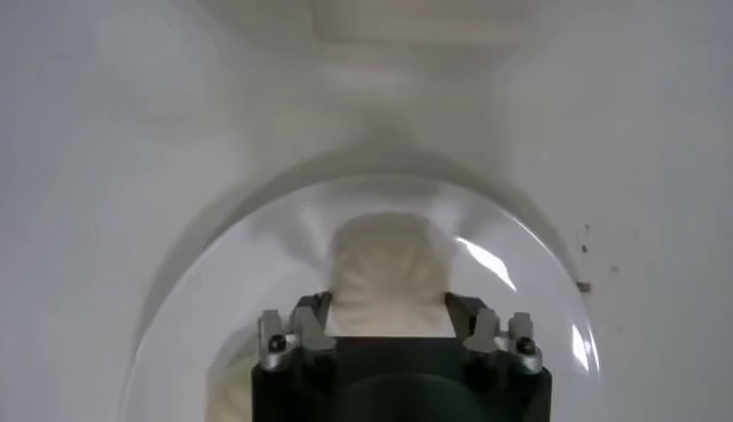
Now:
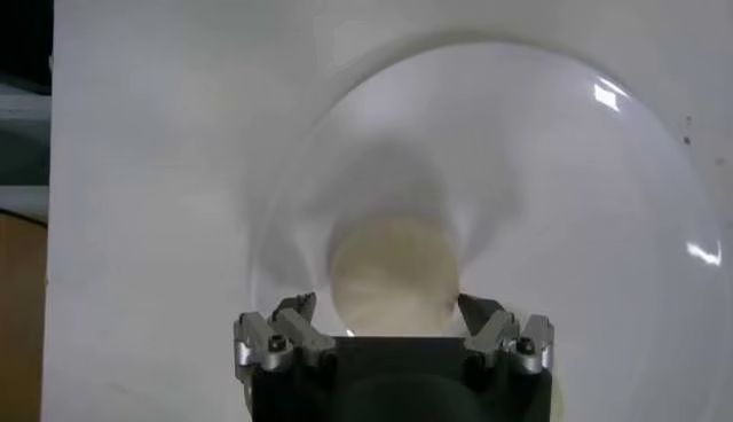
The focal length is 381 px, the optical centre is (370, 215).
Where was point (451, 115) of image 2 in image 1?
[334, 243]
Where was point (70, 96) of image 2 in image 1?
out of view
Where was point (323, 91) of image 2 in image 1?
[204, 214]
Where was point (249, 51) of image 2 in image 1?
[124, 174]
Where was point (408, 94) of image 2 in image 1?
[286, 227]
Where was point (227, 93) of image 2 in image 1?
[100, 219]
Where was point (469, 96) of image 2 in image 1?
[351, 224]
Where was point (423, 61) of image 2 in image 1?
[300, 195]
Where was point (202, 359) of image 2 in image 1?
out of view
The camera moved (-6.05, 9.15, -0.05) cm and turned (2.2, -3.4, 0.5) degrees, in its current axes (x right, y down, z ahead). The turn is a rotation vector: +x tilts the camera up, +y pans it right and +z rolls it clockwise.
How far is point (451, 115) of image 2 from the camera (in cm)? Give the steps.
Match in image 1: (334, 243)
Lens distortion: small
Without the rotation = (334, 243) rotated by (-2.2, 3.4, -0.5) degrees = (357, 258)
Shift in y = 258 − 115 = 143 px
Pixels from centre = 258 − 215 = 43 px
Depth = (focal length × move down − pixels from centre × move ahead) / shift = (381 × 9.15 − 43 × (-0.05)) / 143 = (3486.15 − (-2.15)) / 143 = 3488.3 / 143 = 24.4 cm
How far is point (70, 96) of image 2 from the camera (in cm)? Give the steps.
Match in image 1: out of view, so can't triangulate
Estimated depth ≈ 23.2 cm
